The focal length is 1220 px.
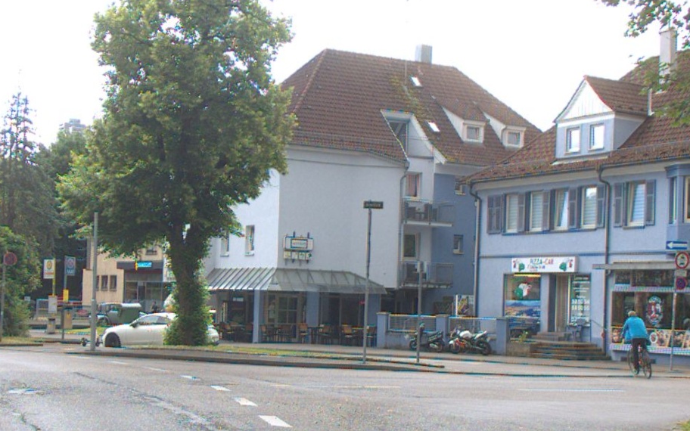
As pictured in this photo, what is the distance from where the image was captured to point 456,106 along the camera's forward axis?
6479 cm

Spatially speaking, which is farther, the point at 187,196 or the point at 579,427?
the point at 187,196

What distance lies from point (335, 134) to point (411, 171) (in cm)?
450

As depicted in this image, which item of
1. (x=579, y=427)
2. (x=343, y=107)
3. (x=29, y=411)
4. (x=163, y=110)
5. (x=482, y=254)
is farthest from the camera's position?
(x=343, y=107)

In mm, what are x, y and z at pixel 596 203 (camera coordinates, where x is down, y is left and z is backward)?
(-412, -10027, -49660)

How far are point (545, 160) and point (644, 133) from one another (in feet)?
16.3

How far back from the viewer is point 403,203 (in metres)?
59.0

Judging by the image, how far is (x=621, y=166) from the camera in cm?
4738

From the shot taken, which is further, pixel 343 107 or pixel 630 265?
pixel 343 107

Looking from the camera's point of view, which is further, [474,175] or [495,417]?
[474,175]

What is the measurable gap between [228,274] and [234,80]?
26.7 m

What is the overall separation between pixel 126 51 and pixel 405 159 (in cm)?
2542

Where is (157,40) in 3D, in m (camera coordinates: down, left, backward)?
(-4.92, 5.52, -36.16)

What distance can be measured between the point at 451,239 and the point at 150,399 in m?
44.2

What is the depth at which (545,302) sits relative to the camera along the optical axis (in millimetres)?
51451

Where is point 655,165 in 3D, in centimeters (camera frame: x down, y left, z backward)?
(-174, -1150, -4635)

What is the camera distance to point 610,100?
1963 inches

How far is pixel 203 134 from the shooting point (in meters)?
37.3

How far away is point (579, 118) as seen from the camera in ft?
167

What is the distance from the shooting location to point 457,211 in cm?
6198

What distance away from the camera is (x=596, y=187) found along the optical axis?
49.6 meters

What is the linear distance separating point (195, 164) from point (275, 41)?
4.37 meters

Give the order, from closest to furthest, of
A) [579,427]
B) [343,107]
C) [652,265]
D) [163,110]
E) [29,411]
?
[29,411] → [579,427] → [163,110] → [652,265] → [343,107]
